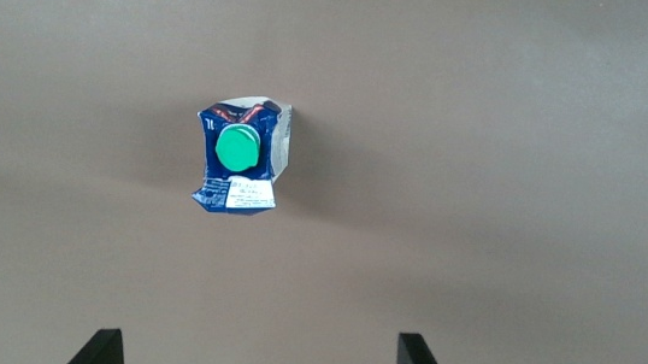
Horizontally, the milk at x=241, y=158 is offset from the gripper to the left.
The forward distance from the fingertips along the tool axis to the milk at x=241, y=158 is 18.4 centimeters.
